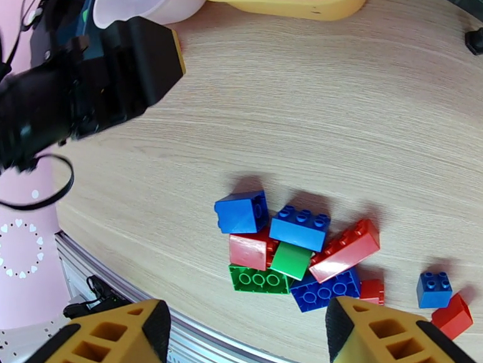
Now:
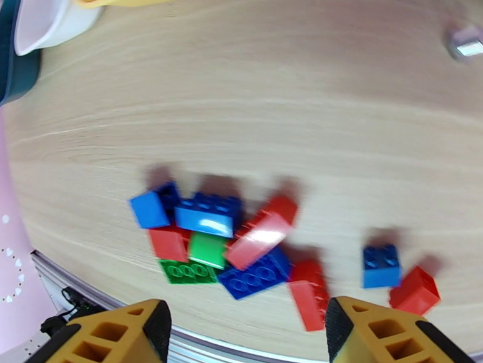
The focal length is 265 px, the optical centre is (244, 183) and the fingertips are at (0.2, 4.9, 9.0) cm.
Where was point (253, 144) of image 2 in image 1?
[350, 170]
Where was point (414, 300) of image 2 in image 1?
[453, 322]
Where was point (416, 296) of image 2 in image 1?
[456, 319]
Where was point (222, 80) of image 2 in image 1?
[331, 106]
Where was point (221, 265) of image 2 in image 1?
[299, 277]
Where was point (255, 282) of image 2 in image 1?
[327, 296]
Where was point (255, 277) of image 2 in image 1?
[329, 291]
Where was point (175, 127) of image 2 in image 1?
[276, 140]
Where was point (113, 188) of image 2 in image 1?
[187, 187]
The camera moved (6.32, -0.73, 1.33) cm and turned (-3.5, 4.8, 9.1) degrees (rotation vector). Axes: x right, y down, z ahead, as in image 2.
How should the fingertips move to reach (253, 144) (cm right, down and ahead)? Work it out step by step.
Same point in image 1: (350, 170)
Lens distortion: too large to triangulate
Estimated depth ~ 20.6 cm
Right of the camera = (x - centre x) * depth / focal length = (253 - 244) * 20.6 / 265 = 0.7 cm
Down from the camera = (y - centre y) * depth / focal length = (144 - 183) * 20.6 / 265 = -3.0 cm
From the fingertips = (right, down, depth) - fingertips = (0.7, -3.0, 20.6) - (0.2, 4.9, 9.0) = (0.5, -7.9, 11.6) cm
Between the fingers? no
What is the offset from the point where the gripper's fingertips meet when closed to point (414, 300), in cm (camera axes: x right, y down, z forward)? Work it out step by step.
Same point in image 1: (453, 322)
Lens distortion: too large to triangulate
Estimated depth ~ 16.5 cm
Right of the camera ~ 14.1 cm
Down from the camera ~ 9.8 cm
From the fingertips = (right, down, depth) - fingertips = (14.1, 9.8, 16.5) - (0.2, 4.9, 9.0) = (13.9, 4.9, 7.5) cm
Between the fingers? no
